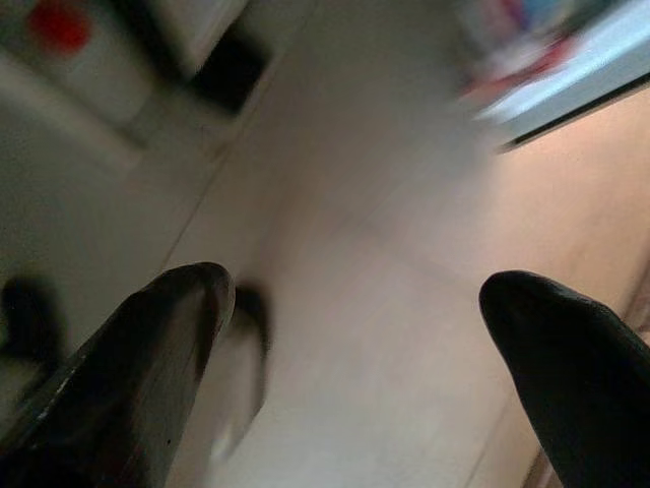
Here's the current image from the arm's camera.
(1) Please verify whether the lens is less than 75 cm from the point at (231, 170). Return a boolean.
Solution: true
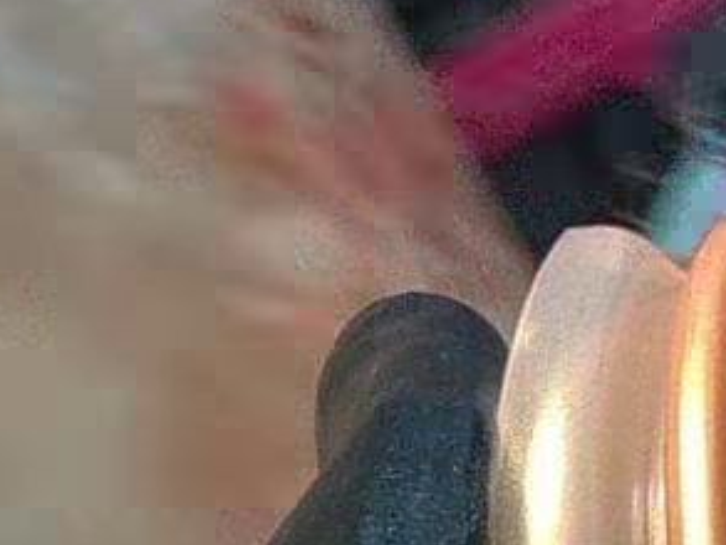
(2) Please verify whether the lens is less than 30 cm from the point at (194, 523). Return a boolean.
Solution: true
